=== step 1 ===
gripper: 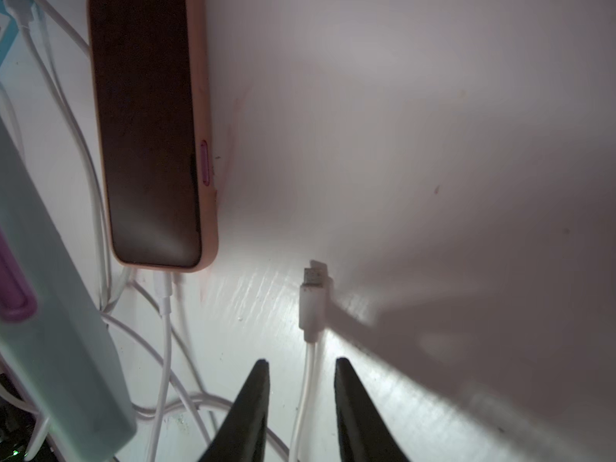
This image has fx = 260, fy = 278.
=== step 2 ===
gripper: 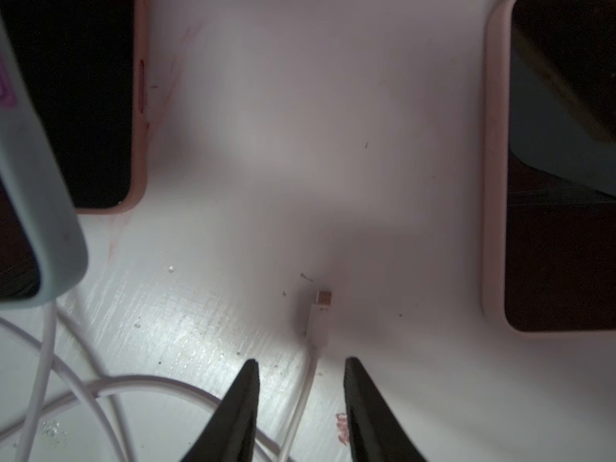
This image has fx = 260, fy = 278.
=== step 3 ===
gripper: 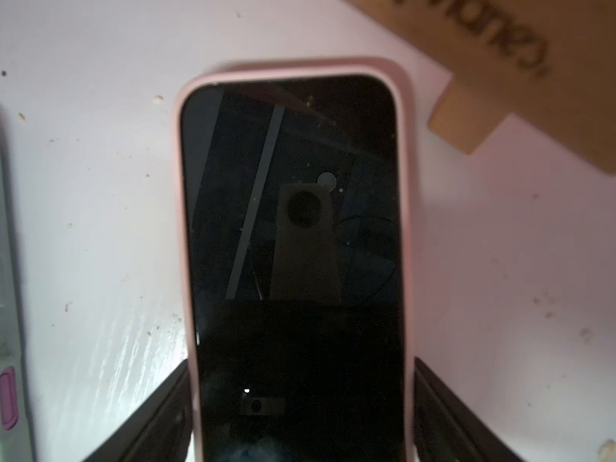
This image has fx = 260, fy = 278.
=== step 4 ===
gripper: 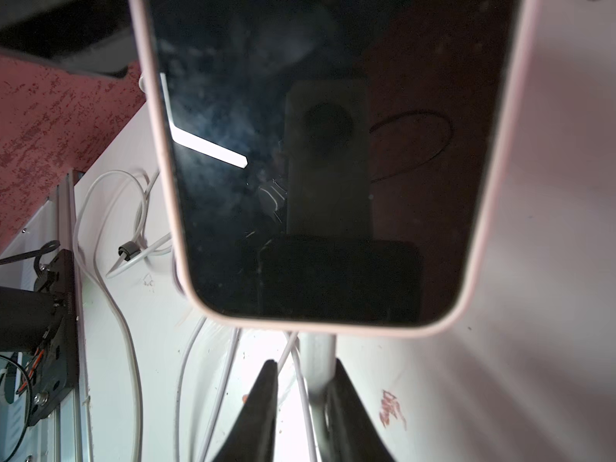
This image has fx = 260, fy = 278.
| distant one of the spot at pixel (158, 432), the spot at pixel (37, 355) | the spot at pixel (37, 355) |
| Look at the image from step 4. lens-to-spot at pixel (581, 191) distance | 139 millimetres |
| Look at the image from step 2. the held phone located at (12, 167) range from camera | 53 millimetres |
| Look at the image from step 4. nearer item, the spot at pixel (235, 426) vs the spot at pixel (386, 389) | the spot at pixel (235, 426) |
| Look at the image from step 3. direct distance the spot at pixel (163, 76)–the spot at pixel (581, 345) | 178 millimetres |
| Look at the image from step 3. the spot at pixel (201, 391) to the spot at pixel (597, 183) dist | 154 millimetres |
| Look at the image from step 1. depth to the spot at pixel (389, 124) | 95 millimetres |
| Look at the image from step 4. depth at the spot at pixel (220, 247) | 64 millimetres |
